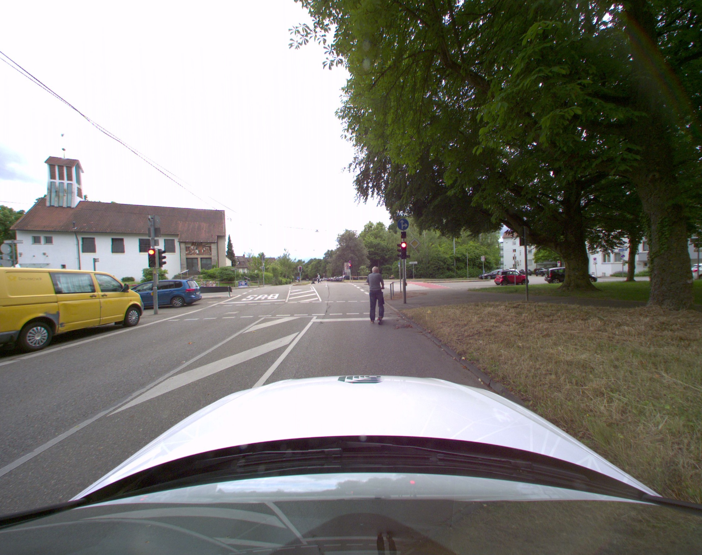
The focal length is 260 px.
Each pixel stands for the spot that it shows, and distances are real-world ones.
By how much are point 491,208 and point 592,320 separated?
16.0 feet

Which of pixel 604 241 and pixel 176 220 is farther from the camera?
pixel 176 220

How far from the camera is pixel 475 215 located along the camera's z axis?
1461 cm

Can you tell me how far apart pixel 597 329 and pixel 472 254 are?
41495 mm

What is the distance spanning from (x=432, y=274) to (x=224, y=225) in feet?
125

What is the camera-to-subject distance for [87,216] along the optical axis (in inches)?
1589

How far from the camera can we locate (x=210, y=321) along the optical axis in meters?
9.58

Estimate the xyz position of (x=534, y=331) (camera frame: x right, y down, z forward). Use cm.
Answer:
(335, 102, 493)

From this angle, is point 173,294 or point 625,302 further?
point 173,294

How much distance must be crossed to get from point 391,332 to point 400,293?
12.9 meters

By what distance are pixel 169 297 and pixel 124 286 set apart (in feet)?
21.5

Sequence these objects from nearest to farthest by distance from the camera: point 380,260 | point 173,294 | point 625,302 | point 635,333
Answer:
1. point 635,333
2. point 625,302
3. point 173,294
4. point 380,260

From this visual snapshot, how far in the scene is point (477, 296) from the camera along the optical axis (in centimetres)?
1446

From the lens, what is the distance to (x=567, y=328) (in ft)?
16.6

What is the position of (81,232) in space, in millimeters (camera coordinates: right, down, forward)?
(-39354, -6172, 37597)

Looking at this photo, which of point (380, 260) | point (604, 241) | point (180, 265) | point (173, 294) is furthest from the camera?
point (380, 260)

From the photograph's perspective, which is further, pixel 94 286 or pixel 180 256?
pixel 180 256

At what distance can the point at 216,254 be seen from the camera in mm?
46087

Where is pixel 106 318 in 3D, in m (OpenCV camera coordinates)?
(-7.64, 1.29, 8.06)

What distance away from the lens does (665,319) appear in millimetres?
5023

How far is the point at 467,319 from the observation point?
6752 millimetres

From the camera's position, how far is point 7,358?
18.3ft

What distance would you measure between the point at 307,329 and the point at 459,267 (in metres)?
41.7
